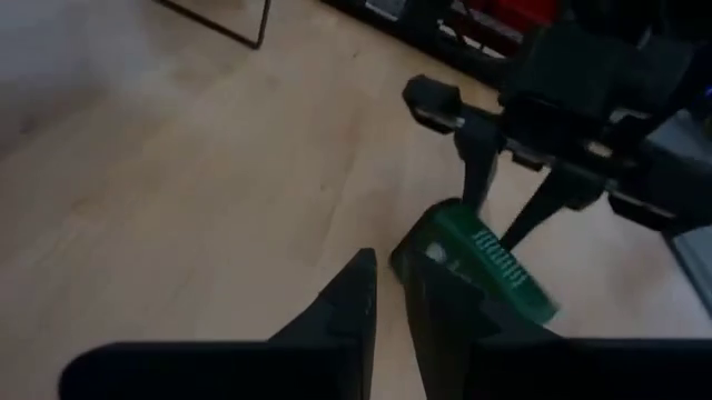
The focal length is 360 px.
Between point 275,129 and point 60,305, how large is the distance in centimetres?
17.9

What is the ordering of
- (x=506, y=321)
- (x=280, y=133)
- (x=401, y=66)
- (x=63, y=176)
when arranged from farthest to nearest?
(x=401, y=66) → (x=280, y=133) → (x=63, y=176) → (x=506, y=321)

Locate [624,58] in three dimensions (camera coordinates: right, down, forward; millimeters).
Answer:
(118, -65, 158)

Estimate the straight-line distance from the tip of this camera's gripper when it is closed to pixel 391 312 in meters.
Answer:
0.117

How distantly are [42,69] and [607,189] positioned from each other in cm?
36.5

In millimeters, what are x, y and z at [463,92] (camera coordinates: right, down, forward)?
(140, -148, 481)

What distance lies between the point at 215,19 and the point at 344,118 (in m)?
0.173

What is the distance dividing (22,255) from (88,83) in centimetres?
13.7

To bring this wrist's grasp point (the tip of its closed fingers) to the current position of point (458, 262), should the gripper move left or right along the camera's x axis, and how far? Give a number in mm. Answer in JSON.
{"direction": "right", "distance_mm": 44}

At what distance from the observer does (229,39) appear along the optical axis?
348 millimetres

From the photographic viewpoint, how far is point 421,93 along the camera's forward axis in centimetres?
24.3

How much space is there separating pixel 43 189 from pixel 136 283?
73 mm

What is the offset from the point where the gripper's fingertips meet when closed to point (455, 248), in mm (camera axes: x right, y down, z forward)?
(42, 5, 84)

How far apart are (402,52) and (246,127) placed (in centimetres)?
30.2

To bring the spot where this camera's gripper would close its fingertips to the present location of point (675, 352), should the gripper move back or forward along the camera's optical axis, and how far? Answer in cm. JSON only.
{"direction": "back", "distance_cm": 7.4}

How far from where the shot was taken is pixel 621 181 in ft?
0.663

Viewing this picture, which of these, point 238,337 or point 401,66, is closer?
point 238,337

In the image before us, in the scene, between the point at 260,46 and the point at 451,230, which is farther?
the point at 260,46

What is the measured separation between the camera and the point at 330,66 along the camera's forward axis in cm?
39.0

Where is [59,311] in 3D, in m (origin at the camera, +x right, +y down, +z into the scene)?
(-0.129, 0.047, 0.153)

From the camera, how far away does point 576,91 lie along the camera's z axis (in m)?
0.168

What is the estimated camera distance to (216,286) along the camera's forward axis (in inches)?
7.33

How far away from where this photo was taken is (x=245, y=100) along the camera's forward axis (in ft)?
0.969

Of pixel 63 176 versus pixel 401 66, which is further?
pixel 401 66

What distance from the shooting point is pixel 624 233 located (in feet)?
1.308

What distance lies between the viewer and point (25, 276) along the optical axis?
15.7 cm

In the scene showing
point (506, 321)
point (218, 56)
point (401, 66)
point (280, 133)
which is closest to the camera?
point (506, 321)
